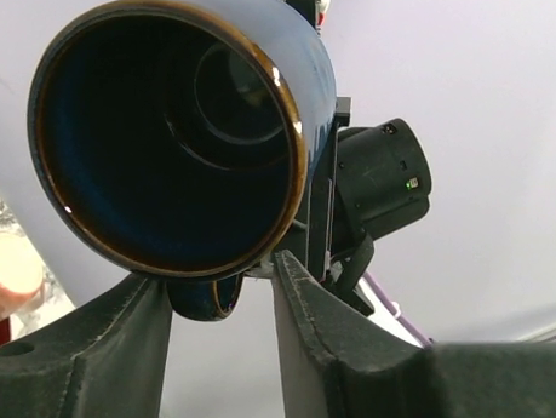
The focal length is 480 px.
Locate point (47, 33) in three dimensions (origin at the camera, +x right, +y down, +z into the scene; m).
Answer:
(-0.331, -0.253, 0.653)

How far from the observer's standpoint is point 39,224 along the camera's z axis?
0.738 m

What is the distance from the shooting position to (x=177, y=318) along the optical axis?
0.804 metres

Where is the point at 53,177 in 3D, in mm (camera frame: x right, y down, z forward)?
(-52, -7, 107)

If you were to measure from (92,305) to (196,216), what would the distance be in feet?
0.137

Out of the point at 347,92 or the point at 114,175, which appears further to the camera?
the point at 347,92

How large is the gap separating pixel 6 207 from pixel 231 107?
2.152 ft

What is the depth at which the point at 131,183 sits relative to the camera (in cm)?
12.6

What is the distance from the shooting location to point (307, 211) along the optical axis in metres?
0.225

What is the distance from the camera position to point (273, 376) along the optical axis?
0.845 meters

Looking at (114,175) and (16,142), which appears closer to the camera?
(114,175)

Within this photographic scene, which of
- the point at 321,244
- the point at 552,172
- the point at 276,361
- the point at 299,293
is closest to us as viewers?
the point at 299,293

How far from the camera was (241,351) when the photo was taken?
828mm

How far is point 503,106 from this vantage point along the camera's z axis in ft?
2.317

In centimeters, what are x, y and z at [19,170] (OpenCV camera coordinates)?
(-40.3, -6.0, 70.9)

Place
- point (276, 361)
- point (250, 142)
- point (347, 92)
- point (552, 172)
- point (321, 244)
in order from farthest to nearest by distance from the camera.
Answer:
1. point (276, 361)
2. point (552, 172)
3. point (347, 92)
4. point (321, 244)
5. point (250, 142)

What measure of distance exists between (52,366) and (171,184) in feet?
0.262

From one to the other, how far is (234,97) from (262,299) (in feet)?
2.224

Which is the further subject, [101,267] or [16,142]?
[101,267]

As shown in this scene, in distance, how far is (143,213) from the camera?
12.3 cm

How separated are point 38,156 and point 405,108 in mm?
658

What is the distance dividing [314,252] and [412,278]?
23.80 inches

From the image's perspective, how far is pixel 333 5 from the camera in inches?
25.74
